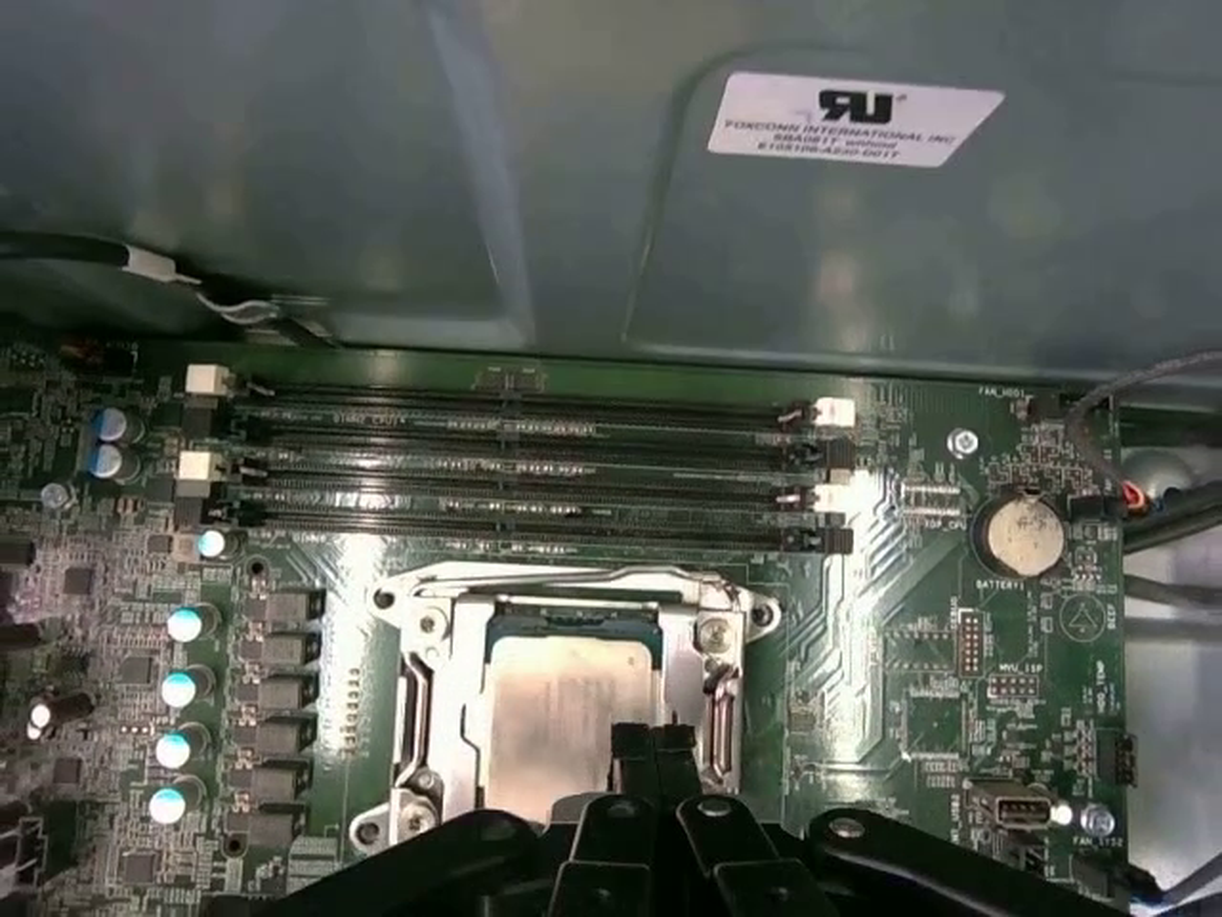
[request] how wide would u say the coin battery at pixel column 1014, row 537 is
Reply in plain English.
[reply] roughly 2.3 cm
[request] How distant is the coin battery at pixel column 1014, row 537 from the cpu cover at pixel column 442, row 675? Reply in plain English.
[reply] Looks like 14.6 cm.
